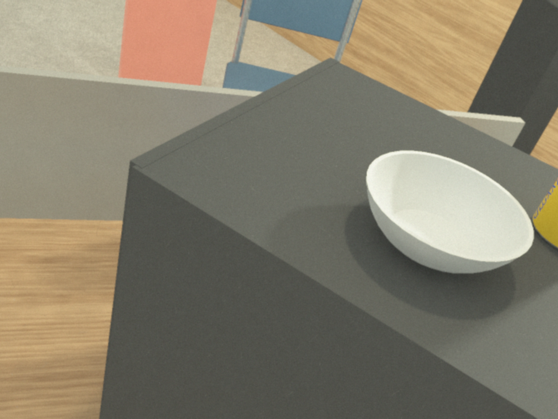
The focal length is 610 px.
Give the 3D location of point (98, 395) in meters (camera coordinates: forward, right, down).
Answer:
(0.714, -0.212, 0.217)

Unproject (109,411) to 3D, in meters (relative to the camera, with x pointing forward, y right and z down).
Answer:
(0.552, -0.154, 0.182)

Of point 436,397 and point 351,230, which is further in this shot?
point 351,230

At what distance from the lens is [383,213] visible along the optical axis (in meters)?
0.363

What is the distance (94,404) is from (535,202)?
0.524 m

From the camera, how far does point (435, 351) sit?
33.3 centimetres

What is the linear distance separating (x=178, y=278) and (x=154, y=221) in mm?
43

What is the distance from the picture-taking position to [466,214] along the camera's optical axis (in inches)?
16.85

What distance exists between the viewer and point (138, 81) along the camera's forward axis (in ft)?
3.374

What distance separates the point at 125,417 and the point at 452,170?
1.153 ft

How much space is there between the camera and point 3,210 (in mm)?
1111

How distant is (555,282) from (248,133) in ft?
0.786

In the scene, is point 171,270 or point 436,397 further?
point 171,270

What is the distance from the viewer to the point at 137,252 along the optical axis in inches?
16.94

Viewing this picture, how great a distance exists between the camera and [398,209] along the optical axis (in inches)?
16.68

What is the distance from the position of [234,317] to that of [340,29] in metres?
2.033

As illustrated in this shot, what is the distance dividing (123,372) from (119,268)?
107 mm

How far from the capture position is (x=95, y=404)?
27.73 inches

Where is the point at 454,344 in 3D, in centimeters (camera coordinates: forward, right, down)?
(34.1, 9.8, 7.5)

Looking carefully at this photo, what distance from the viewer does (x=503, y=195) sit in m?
0.417
